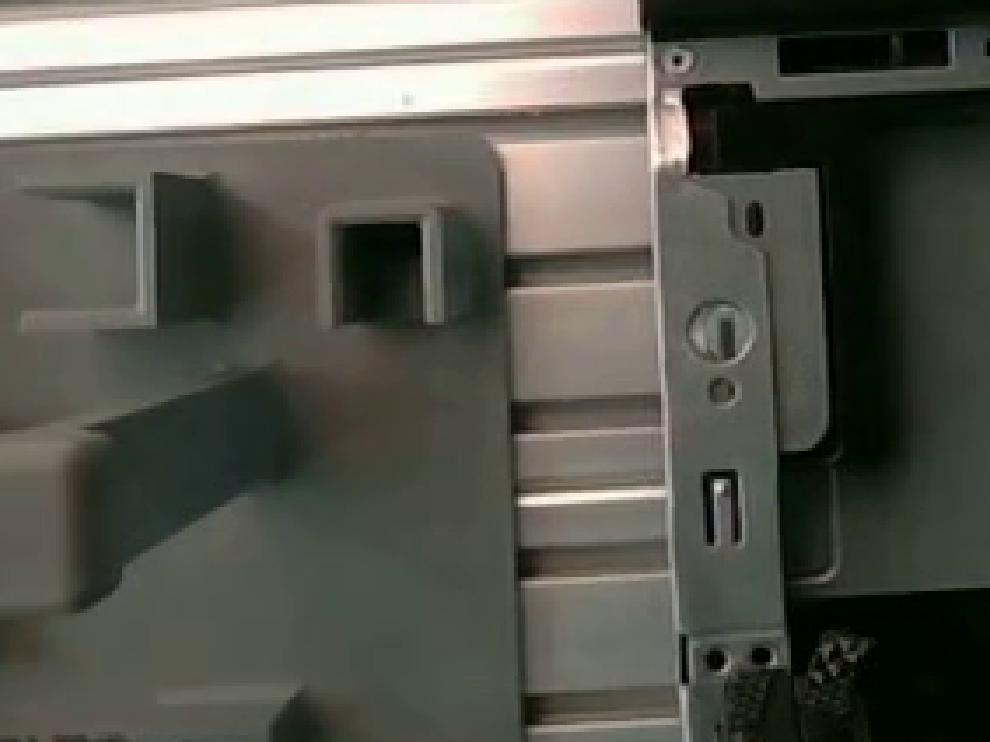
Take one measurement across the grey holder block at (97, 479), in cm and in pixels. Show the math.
Physical size ≈ 3.0 cm
Endpoints: (83, 419), (122, 579)
Apparent size = √((122 - 83)² + (579 - 419)²) = 165 px
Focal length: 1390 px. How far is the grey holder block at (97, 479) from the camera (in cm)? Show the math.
Depth = focal length × physical size / apparent size = 1390 × 3.0 / 165 = 25.3 cm
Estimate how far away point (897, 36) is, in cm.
21.6
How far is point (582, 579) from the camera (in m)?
0.38
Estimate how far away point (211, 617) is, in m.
0.37
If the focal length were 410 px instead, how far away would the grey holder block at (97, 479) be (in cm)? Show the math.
Depth = focal length × physical size / apparent size = 410 × 3.0 / 165 = 7.5 cm
